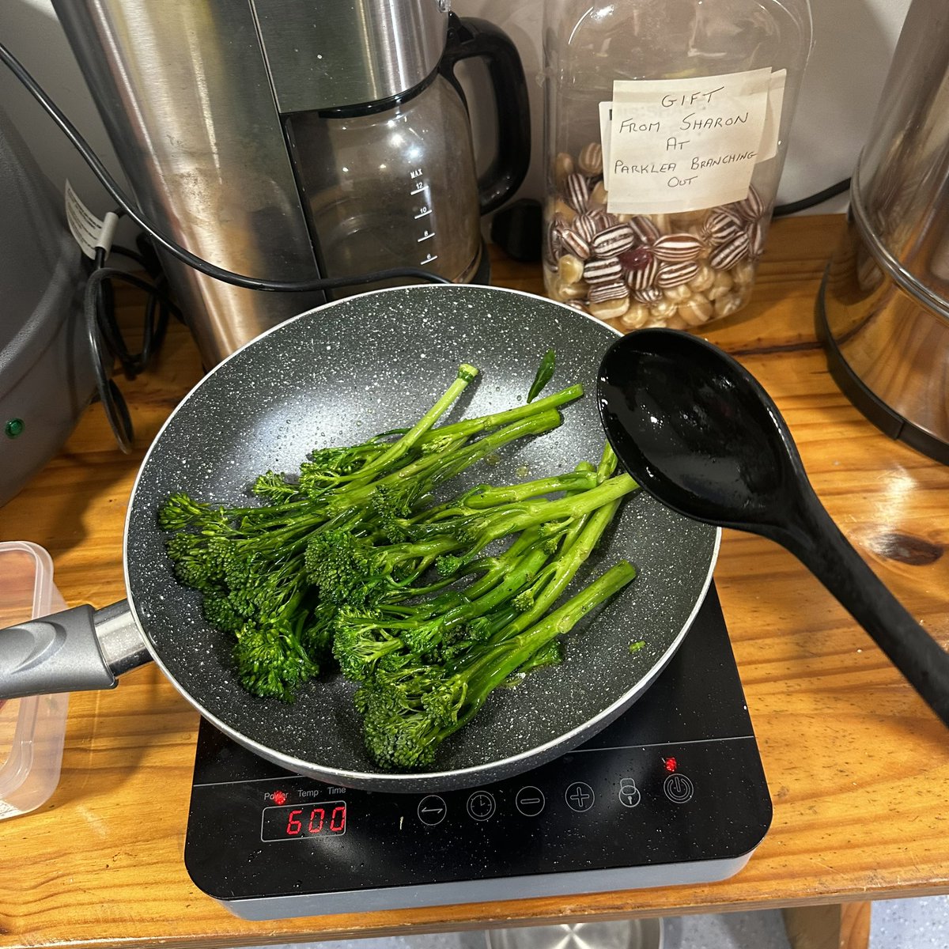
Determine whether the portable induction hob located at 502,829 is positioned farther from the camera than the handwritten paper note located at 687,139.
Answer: no
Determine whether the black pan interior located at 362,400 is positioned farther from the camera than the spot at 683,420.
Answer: yes
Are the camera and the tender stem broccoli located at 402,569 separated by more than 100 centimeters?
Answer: no
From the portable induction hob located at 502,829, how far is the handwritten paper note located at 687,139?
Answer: 34 centimeters
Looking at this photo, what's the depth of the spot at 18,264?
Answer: 62 centimeters
